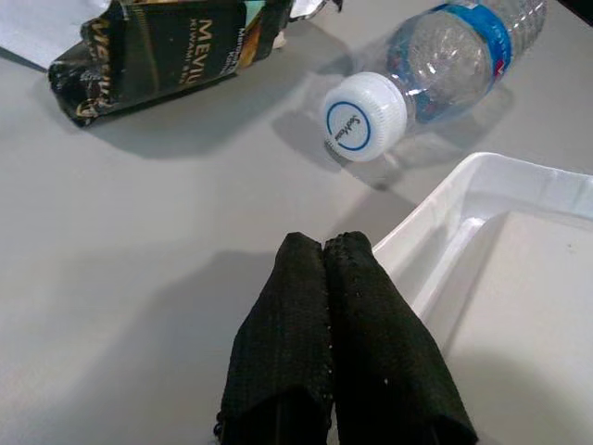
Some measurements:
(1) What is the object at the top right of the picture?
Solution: A clear plastic bottle
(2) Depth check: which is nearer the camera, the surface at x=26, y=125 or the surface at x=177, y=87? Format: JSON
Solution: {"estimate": "surface at x=26, y=125"}
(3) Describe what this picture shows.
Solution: A black two-fingered gripper is held over a pale surface with a crumpled black wrapper, a clear plastic bottle with a white cap, and a white plastic tray.
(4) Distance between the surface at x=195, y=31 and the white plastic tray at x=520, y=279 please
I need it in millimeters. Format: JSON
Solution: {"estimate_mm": 140}
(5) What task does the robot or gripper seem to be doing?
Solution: Clearing items off a table
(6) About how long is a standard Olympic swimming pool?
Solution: A standard Olympic swimming pool is 50 metres long.
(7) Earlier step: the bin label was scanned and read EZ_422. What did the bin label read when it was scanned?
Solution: EZ_422
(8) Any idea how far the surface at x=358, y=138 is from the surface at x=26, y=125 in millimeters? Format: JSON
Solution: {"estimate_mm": 117}
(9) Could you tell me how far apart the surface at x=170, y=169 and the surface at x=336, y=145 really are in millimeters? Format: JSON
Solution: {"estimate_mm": 71}
